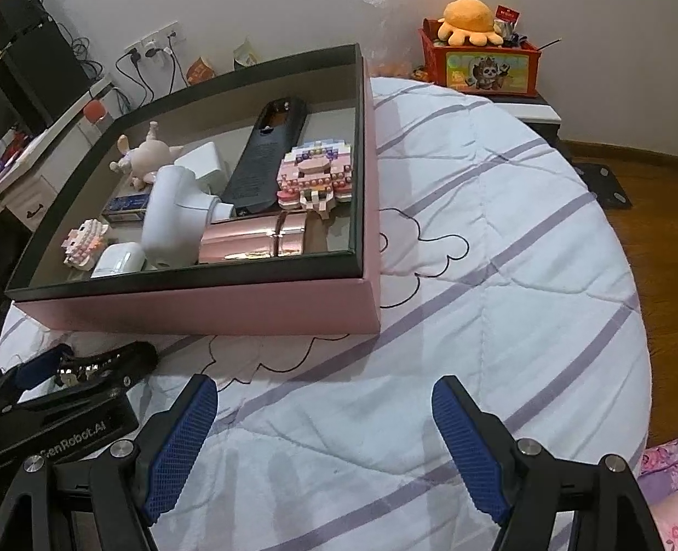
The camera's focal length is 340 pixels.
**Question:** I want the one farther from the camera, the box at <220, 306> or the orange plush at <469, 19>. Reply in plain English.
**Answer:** Looks like the orange plush.

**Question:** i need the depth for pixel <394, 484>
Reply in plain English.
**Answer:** Around 11.6 cm.

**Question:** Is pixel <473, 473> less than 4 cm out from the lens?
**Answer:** No.

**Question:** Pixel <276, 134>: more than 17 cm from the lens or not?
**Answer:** Yes.

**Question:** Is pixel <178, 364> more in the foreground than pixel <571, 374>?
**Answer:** No.

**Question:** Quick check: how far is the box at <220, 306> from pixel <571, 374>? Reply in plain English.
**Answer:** They're about 16.4 cm apart.

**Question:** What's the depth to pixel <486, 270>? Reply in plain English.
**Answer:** 16.3 cm.

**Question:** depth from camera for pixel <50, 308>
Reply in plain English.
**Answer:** It's 17.1 cm away.

